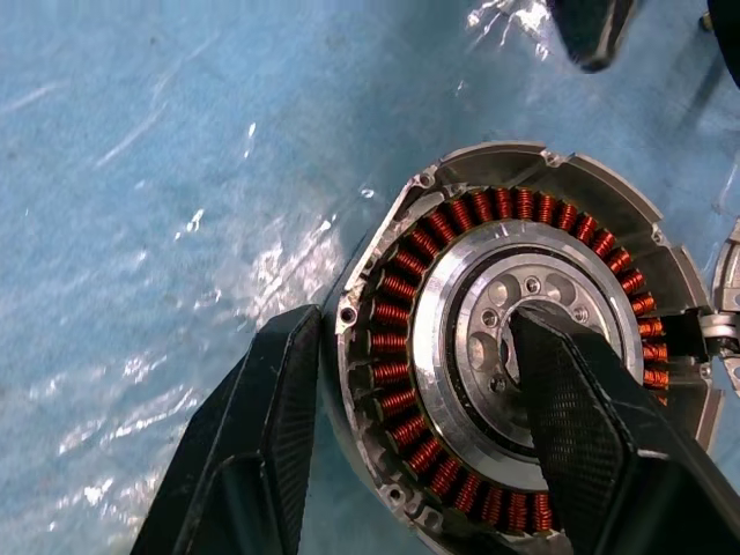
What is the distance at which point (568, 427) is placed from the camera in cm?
7.5

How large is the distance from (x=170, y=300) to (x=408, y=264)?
0.056 metres

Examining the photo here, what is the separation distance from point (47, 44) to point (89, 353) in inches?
2.95

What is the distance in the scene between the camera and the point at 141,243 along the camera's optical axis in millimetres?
107

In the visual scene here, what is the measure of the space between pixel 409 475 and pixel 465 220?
0.180 ft

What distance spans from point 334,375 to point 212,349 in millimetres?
33

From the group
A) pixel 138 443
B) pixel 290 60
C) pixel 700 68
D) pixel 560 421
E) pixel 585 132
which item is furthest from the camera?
pixel 700 68

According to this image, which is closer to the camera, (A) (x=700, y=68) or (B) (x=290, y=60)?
(B) (x=290, y=60)

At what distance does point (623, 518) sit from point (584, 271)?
0.060 metres

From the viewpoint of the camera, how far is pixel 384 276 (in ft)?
0.323

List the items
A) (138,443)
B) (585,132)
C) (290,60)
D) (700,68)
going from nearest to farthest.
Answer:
(138,443) < (290,60) < (585,132) < (700,68)

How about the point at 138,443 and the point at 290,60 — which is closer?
the point at 138,443

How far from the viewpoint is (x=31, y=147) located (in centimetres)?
10.4

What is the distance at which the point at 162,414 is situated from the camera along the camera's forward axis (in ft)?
0.336

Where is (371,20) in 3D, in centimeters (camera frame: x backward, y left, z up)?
(-13.7, -0.2, 7.8)

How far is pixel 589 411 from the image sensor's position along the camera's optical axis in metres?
0.068

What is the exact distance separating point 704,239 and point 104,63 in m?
0.197

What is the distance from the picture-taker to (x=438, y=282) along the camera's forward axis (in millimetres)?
99

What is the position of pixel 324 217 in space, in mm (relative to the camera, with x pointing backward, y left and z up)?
(-121, 11, 16)

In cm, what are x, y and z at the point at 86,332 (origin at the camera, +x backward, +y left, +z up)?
(-10.1, 6.2, -1.2)

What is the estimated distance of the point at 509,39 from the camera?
0.151 meters

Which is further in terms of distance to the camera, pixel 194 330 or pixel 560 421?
pixel 194 330

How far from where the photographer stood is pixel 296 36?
0.421 feet
